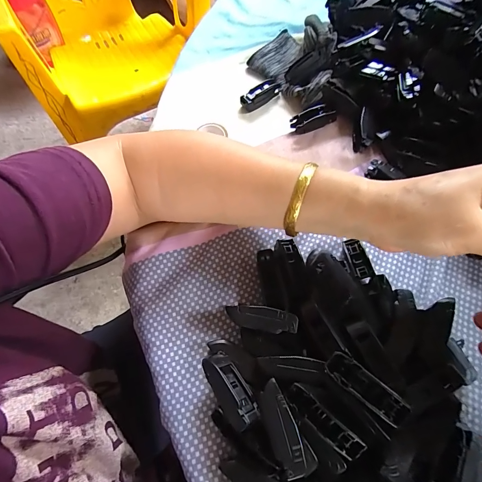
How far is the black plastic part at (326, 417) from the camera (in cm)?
20.4
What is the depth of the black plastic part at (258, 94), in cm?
35.7
